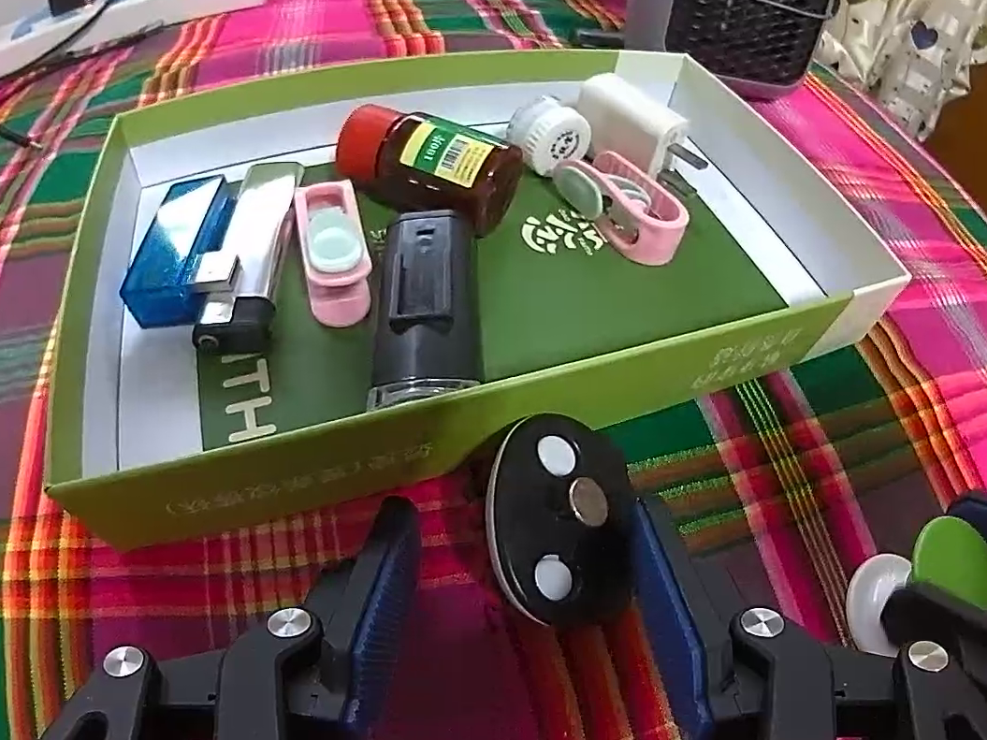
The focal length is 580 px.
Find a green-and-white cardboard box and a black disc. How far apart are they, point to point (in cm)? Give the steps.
Green-and-white cardboard box: pixel (154, 435), depth ≈ 12.6 cm
Black disc: pixel (559, 498), depth ≈ 11.4 cm
Difference across the image ≈ 10.2 cm
Depth difference = 12.6 - 11.4 = 1.2 cm
Total distance = √(difference across the image² + depth difference²) = √(10.2² + 1.2²) = 10.3 cm
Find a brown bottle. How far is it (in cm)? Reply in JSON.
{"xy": [414, 160], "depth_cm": 16.3}
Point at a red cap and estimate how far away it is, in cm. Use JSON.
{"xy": [368, 126], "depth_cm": 16.8}
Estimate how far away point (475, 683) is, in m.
0.11
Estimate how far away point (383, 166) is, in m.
0.17
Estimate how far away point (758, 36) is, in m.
0.25
